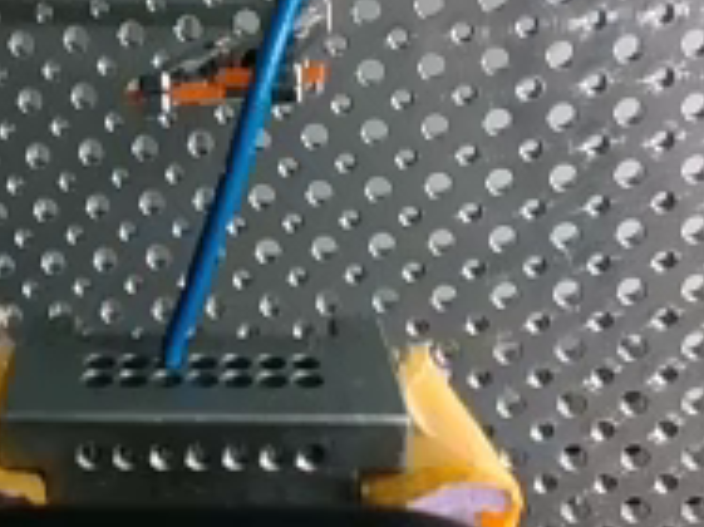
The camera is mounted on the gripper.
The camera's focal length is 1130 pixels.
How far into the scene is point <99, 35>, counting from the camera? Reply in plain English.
The camera is 38 cm from point <99, 35>.
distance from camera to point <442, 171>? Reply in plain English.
Roughly 39 cm.
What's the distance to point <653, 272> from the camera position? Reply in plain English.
I'd estimate 40 cm.
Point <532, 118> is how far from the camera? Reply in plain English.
The camera is 38 cm from point <532, 118>.
